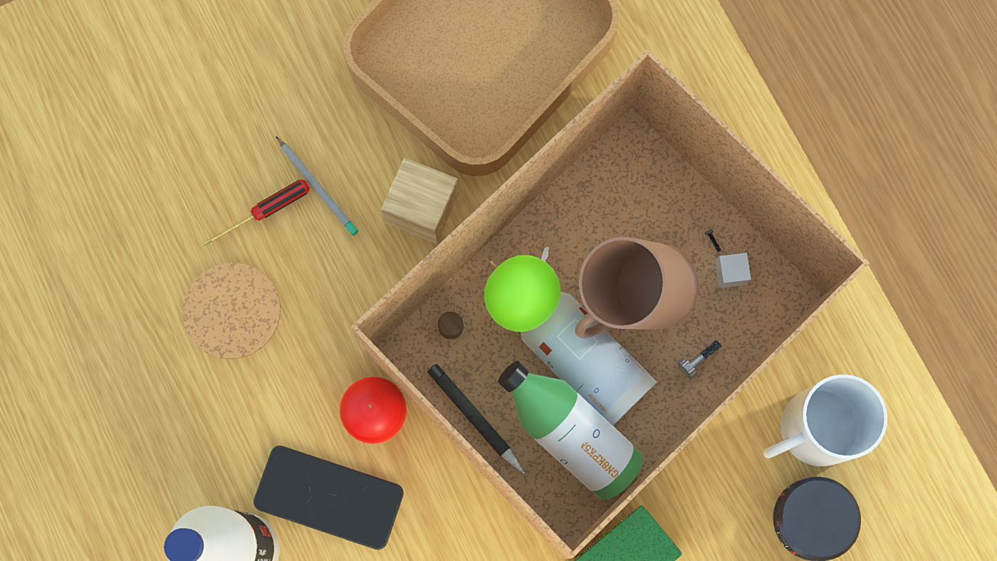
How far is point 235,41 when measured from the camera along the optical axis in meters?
1.601

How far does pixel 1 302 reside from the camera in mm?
1542

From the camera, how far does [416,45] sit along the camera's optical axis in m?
1.598

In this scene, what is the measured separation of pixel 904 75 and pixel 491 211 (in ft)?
3.650

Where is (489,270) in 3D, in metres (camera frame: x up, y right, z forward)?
(0.011, -0.010, 1.549)

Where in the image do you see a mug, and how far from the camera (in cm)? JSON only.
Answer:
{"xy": [635, 286], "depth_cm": 148.6}

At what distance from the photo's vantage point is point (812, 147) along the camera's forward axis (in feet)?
7.456

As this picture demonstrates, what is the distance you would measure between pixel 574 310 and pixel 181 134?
18.78 inches

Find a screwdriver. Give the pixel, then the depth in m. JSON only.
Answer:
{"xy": [271, 205], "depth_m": 1.548}

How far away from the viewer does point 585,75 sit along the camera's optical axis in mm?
1580

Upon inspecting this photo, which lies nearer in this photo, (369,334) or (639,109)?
(369,334)

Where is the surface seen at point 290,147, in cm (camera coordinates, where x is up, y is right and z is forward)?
(14.5, -22.7, 157.7)

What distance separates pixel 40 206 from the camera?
61.53 inches

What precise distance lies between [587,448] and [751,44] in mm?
1083

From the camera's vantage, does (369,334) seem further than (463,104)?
No

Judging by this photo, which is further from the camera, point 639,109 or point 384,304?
point 639,109

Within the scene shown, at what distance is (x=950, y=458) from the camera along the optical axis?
1515mm

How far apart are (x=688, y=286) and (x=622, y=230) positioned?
5.93 inches

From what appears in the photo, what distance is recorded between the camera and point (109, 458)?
1.511 metres
